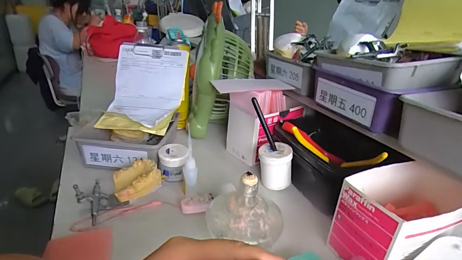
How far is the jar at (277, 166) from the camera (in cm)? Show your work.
Opposite edges: (275, 141), (275, 190)
Actual span: about 8.4 cm
Span in pixels = 190 - 141 = 49 px
Focal length: about 270 px
Distance = focal length * actual span / span in pixels = 270 * 8.4 / 49 = 46.3 cm
